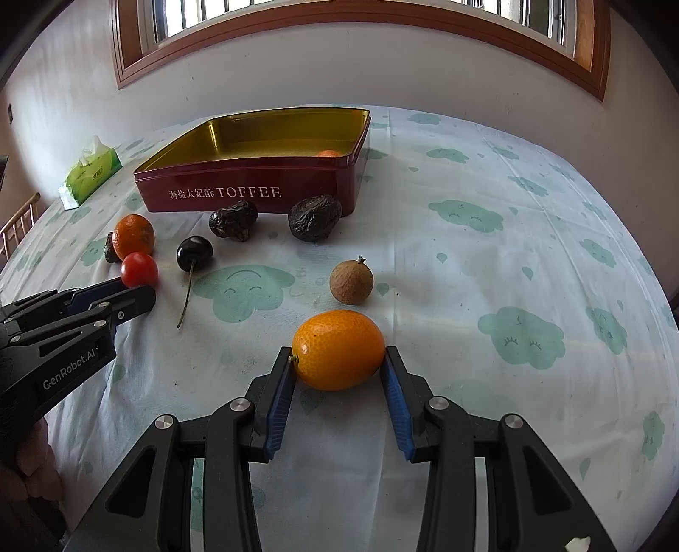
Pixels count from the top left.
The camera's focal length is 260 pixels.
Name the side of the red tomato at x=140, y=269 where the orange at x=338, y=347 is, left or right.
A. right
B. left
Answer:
A
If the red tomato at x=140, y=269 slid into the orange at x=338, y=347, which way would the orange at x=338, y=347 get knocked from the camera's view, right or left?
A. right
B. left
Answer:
A
